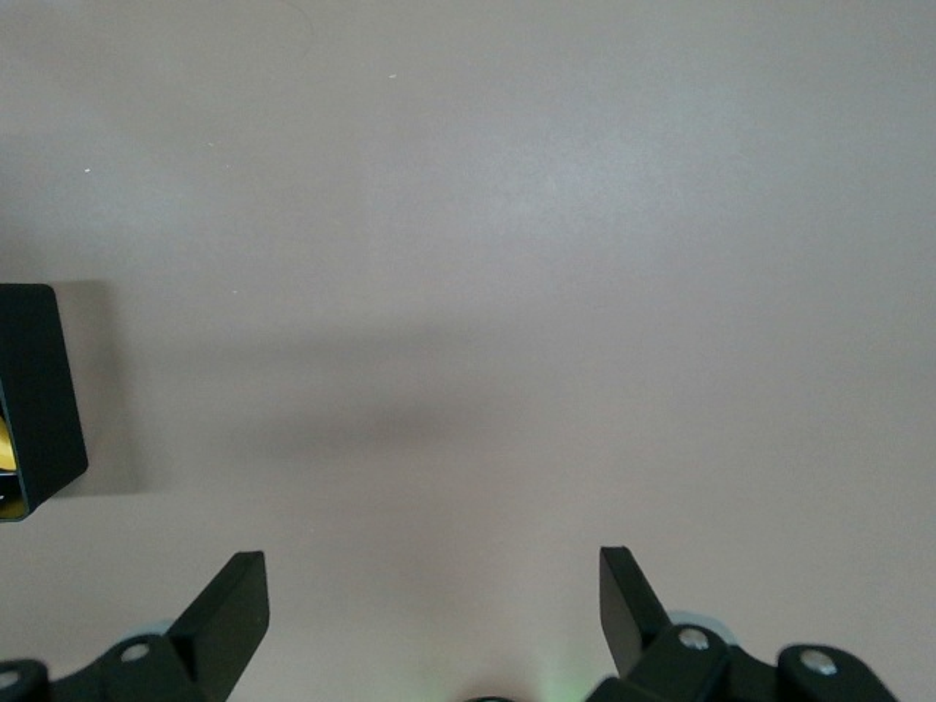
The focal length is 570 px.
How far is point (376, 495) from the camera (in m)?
0.664
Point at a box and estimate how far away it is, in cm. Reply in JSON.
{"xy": [37, 395], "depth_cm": 57.2}
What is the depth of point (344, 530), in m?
0.674
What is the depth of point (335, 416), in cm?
64.6
